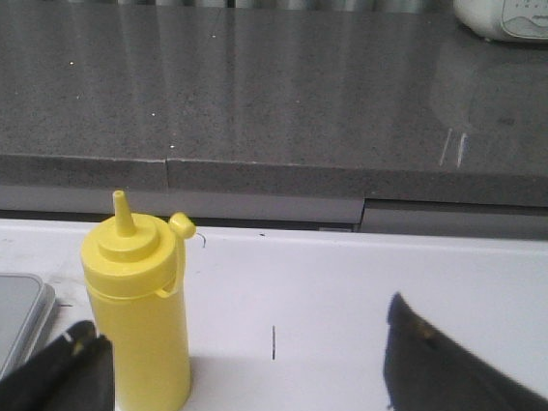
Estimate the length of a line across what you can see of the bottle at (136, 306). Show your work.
Physical span ≈ 6.1 cm
Edge pixels: (92, 305), (184, 308)
Span in pixels = sqrt((184 - 92)^2 + (308 - 305)^2) = 92 px
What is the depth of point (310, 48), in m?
0.796
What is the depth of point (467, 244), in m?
0.550
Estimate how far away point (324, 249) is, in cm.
53.9
